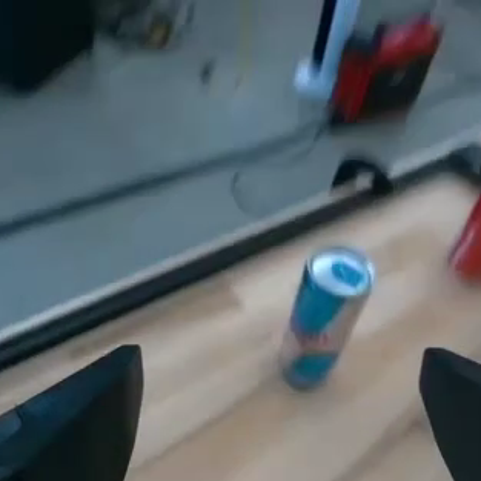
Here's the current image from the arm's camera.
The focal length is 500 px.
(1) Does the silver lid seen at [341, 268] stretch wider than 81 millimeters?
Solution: no
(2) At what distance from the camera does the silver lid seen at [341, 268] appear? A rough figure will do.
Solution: 362 millimeters.
